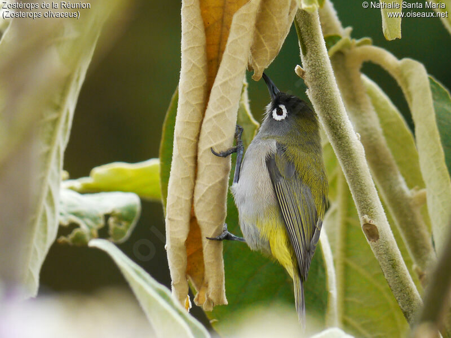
Need to know if the bird is further from the camera than the spot at pixel column 228, row 124. Reply YES or NO.
YES.
Does the camera see the spot at pixel column 269, row 18 from a shorter distance than the spot at pixel column 233, row 219? Reply YES or NO.
YES.
Quick one: depth of the spot at pixel column 339, row 212? Answer in a sentence.
The spot at pixel column 339, row 212 appears at a camera distance of 24.7 centimeters.
need distance the bird seen at column 282, row 187 to the spot at pixel column 228, row 124
Answer in a sentence.
Between the bird seen at column 282, row 187 and the spot at pixel column 228, row 124, the distance is 12.4 centimeters.
Measure how far the spot at pixel column 233, row 219 and the spot at pixel column 269, row 18 are from each other. Answer in a sentence.
Between the spot at pixel column 233, row 219 and the spot at pixel column 269, row 18, the distance is 7.4 centimeters.
